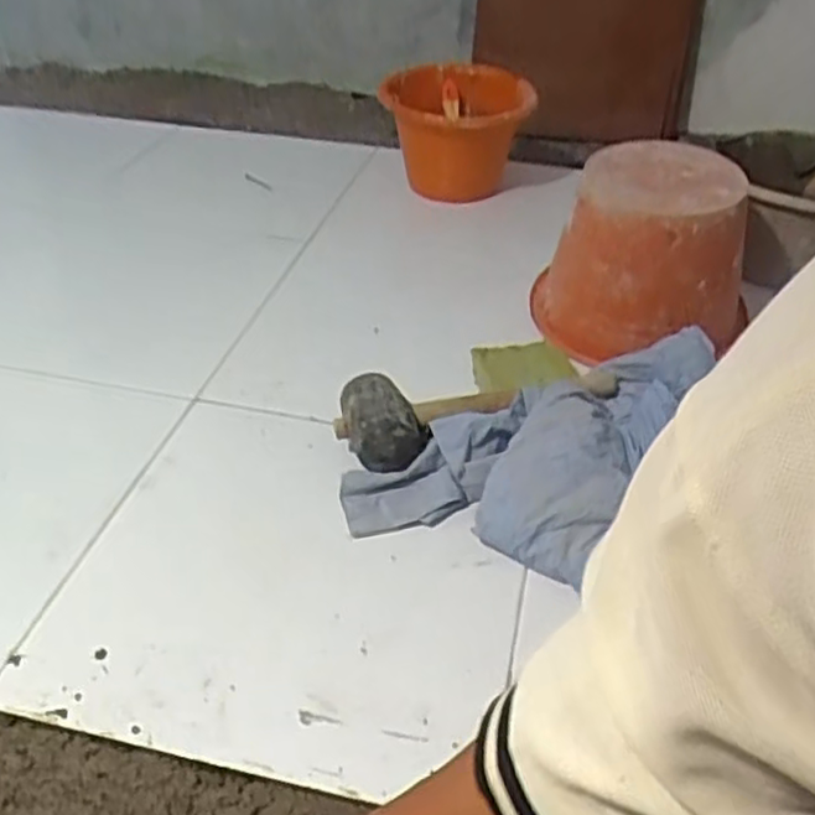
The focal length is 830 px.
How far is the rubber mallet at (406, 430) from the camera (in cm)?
90.5
